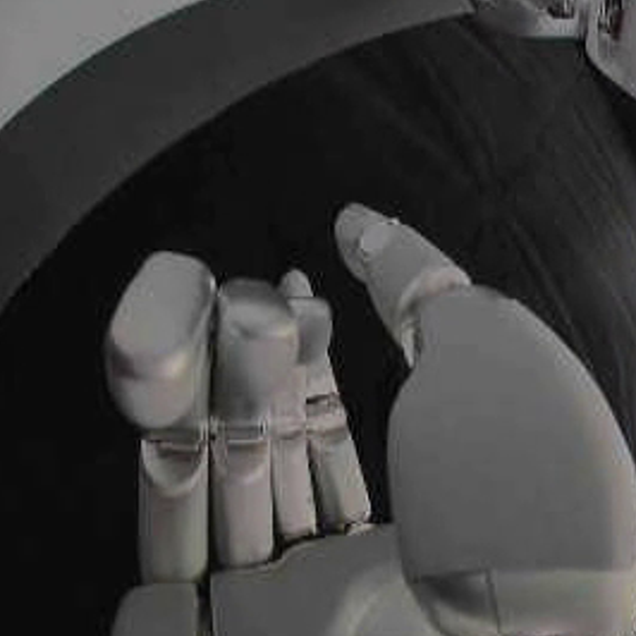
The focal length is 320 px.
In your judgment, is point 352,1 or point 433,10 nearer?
point 352,1

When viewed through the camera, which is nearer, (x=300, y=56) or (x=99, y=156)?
(x=99, y=156)

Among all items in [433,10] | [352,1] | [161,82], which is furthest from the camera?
[433,10]

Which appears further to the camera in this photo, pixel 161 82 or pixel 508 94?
pixel 508 94

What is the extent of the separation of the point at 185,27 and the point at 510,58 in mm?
1494

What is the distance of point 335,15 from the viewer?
0.900 ft

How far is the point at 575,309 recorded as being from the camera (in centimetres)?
91.7

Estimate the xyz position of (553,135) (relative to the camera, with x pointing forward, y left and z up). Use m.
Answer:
(1.086, -1.000, 0.674)

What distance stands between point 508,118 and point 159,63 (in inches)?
47.54

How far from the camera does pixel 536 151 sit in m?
1.00

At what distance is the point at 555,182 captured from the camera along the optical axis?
39.85 inches

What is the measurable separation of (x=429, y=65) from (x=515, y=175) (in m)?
0.41

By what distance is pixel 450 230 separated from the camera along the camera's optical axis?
759 mm

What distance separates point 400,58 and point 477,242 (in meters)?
0.49

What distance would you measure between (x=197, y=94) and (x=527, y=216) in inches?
40.46

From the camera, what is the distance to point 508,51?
1087mm

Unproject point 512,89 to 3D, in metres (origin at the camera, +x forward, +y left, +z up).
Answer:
(1.028, -0.751, 0.764)

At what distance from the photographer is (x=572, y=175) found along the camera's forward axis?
3.560ft

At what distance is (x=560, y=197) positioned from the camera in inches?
39.55

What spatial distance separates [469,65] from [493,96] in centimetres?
12.7

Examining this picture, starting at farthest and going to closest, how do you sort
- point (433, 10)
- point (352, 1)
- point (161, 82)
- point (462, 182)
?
point (462, 182) > point (433, 10) > point (352, 1) > point (161, 82)

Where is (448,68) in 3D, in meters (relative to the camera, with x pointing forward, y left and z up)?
(0.895, -0.403, 0.675)

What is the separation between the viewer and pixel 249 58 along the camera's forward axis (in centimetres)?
24.8
